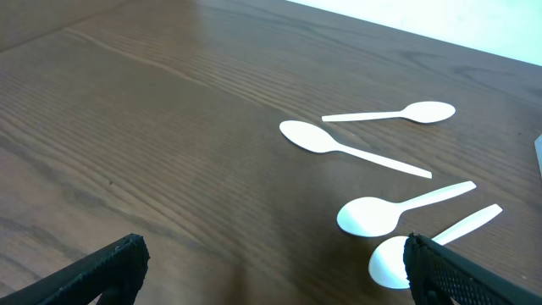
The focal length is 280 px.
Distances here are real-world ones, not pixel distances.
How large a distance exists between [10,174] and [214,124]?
0.199m

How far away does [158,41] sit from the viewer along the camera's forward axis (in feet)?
1.449

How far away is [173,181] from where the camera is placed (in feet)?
0.867

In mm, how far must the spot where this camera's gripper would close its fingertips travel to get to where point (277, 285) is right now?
131

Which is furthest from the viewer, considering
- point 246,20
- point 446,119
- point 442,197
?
point 246,20

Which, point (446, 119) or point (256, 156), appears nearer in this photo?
point (256, 156)

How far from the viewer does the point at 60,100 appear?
332 mm

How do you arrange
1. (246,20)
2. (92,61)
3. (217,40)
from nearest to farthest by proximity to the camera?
(92,61) < (217,40) < (246,20)

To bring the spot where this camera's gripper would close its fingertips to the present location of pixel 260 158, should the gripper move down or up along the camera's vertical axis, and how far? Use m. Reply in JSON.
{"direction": "up", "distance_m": 0.027}

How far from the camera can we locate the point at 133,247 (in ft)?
0.287

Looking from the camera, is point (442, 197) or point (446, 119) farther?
point (446, 119)

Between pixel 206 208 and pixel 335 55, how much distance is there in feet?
1.086

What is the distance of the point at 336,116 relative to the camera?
1.131 feet

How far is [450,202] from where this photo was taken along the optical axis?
26.8 cm

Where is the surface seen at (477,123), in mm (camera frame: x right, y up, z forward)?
(266, 39, 354)

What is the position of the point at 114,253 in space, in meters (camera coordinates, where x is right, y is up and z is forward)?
(-0.045, -0.029, 0.078)

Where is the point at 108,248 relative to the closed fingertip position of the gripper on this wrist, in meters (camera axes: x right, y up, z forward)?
(-0.046, 0.006, -0.016)

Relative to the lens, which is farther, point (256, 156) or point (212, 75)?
point (212, 75)

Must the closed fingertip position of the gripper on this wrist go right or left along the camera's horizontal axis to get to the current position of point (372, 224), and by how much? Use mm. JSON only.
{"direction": "right", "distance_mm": 88}

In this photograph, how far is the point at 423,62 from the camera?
45.0 centimetres

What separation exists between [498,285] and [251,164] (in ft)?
0.772

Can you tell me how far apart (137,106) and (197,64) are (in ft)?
0.372

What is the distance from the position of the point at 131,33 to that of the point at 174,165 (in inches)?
12.05

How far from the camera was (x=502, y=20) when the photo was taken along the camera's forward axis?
45.6cm

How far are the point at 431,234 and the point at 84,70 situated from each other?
1.515 ft

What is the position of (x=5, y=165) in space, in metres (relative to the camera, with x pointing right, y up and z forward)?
(-0.259, -0.012, 0.264)

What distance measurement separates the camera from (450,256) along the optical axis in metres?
0.075
